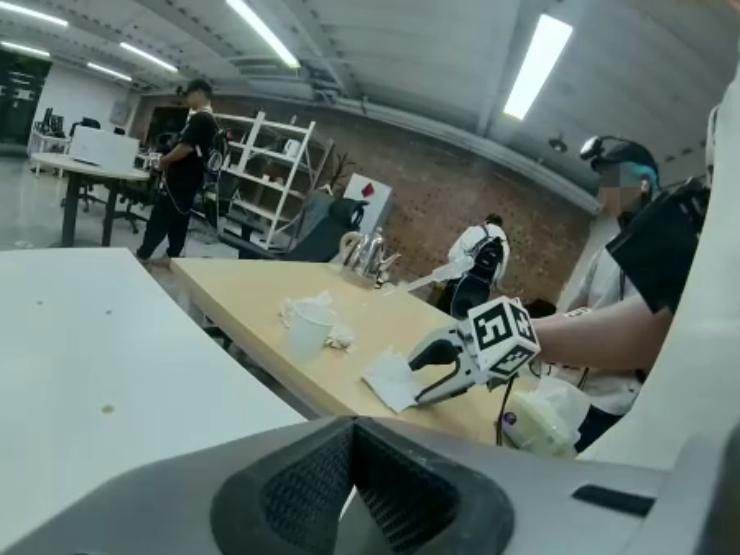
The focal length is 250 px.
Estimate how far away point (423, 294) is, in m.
3.34
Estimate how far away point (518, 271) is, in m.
2.99
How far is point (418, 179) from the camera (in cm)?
328.1
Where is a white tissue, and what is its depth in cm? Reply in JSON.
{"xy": [387, 376], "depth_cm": 39.8}
